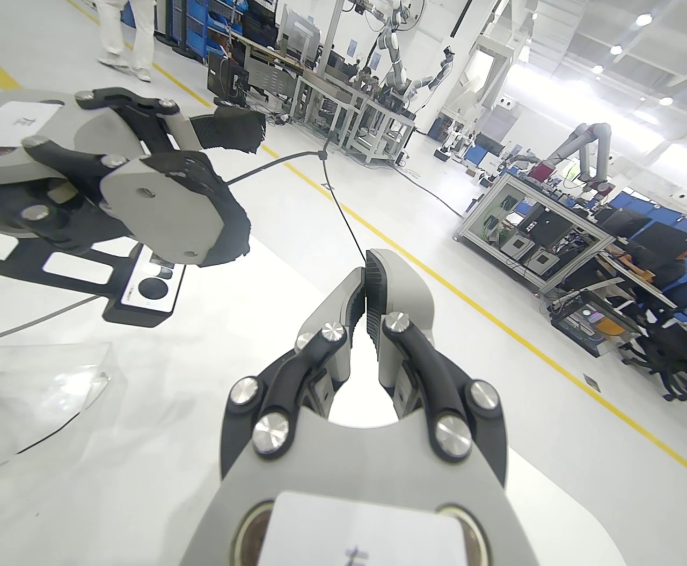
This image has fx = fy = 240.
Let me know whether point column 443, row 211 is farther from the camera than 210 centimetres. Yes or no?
Yes
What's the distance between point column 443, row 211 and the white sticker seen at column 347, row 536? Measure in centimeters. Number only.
399
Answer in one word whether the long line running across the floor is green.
No
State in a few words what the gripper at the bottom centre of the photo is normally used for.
Grasping and holding objects
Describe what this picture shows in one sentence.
A closed two-fingered robot gripper points across a white surface, with another gripper to the left and a bright lab containing robot arms, workbenches and equipment beyond.
